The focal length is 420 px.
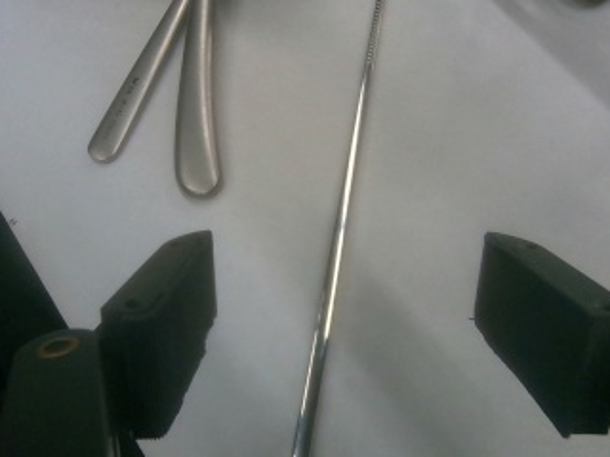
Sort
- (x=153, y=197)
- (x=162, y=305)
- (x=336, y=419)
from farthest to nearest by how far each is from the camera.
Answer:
(x=153, y=197) > (x=336, y=419) > (x=162, y=305)

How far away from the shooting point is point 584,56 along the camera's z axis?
0.167 m

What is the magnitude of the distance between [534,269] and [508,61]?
0.124 meters

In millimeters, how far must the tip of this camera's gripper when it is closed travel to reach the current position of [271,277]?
49

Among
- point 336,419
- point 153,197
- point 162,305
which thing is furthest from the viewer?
point 153,197

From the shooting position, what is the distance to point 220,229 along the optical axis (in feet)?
0.524

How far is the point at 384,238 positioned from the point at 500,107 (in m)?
0.072

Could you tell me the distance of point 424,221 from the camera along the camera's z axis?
15.5 cm

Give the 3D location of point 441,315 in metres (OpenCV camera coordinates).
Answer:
(0.048, 0.031, 0.146)

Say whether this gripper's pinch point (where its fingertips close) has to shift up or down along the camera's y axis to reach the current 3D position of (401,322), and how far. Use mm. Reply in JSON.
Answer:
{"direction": "down", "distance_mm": 27}

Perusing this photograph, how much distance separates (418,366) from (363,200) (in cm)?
6.3

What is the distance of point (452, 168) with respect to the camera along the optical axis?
0.159 meters

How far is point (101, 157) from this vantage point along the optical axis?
16.8cm

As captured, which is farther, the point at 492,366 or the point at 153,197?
the point at 153,197

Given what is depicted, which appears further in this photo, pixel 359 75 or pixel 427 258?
pixel 359 75

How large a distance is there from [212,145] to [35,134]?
0.079 meters

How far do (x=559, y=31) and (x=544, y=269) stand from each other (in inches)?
5.59

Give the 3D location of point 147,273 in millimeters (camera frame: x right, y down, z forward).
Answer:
(-31, 9, 81)

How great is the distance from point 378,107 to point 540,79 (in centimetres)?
6.7

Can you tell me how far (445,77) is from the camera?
169mm

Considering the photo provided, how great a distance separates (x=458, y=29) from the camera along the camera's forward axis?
17.4 centimetres

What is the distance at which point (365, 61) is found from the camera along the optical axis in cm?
17.3

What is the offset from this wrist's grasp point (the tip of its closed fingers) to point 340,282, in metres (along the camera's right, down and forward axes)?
(0.003, 0.013, 0.039)

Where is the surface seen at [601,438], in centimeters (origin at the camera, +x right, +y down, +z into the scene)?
(8.4, 6.0, 11.6)

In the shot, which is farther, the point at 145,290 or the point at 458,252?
the point at 458,252

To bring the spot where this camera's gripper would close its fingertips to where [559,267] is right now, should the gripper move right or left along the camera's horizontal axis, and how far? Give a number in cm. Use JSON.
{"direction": "right", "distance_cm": 4.0}

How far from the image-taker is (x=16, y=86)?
0.183 metres
